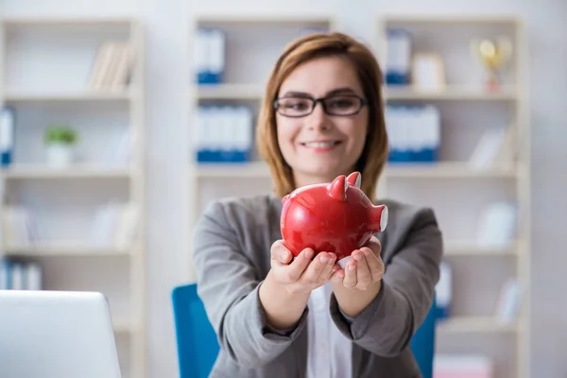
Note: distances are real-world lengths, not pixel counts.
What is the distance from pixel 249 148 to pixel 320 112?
2.72m

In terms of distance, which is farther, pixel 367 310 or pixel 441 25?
pixel 441 25

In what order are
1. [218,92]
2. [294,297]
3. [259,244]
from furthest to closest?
[218,92], [259,244], [294,297]

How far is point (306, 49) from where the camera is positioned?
1.53 m

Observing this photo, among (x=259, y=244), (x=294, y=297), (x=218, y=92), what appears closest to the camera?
(x=294, y=297)

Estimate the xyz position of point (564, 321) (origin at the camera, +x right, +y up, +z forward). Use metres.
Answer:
(1.65, -0.78, 4.47)

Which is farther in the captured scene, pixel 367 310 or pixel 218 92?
pixel 218 92

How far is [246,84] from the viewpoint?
4422mm

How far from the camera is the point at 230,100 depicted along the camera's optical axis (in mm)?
4348

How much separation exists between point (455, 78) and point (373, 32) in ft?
1.83

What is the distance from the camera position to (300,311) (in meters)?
1.24

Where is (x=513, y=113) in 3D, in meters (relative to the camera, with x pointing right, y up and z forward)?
(1.32, 0.43, 4.36)

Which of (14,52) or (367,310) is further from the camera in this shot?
(14,52)

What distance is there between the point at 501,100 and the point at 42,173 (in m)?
2.61

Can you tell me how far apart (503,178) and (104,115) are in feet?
7.67

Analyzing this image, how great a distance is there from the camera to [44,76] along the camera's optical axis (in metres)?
4.38

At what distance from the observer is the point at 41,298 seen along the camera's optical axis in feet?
3.39

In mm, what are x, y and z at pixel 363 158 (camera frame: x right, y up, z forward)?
(173, 66, 1647)

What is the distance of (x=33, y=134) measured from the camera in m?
4.37

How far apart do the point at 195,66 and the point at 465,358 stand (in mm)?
2257

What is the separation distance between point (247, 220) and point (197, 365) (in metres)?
0.34

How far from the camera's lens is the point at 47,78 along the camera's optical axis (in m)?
4.38

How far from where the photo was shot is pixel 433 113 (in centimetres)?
414
